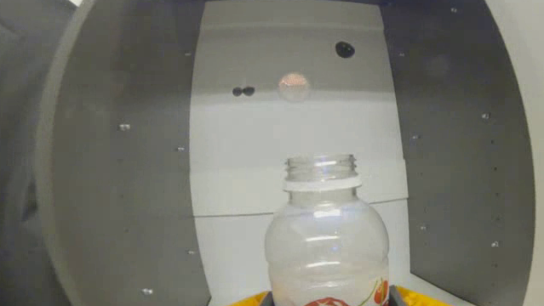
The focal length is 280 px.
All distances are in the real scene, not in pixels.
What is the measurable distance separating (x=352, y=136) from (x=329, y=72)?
0.135 m

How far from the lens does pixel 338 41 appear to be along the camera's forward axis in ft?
1.502

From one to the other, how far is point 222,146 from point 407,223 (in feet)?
1.100

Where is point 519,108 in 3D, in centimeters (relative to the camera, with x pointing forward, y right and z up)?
(16.1, 21.2, 4.5)

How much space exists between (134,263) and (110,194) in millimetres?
70

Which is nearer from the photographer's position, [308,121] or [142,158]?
[142,158]

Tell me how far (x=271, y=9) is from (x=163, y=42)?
276mm

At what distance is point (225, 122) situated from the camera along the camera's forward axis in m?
0.425

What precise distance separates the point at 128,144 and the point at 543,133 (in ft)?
1.151

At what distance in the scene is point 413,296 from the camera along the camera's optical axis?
11.0 cm

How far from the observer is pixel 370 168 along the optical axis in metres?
0.416

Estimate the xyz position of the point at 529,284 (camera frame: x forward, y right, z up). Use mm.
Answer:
(133, 221, -143)

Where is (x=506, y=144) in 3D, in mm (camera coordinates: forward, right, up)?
(186, 217, 9)

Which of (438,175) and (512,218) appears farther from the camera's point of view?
(438,175)

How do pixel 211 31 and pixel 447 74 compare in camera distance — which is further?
pixel 211 31

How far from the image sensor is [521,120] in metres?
0.160

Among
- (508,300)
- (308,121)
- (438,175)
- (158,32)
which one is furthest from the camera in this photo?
(308,121)

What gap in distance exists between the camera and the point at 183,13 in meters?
0.342

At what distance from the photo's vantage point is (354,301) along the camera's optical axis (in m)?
0.097

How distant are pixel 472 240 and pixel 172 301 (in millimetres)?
350

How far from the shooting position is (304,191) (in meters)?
0.116

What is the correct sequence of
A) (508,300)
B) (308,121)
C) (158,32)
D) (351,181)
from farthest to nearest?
(308,121), (158,32), (508,300), (351,181)

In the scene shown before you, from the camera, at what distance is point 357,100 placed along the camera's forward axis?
0.438 m
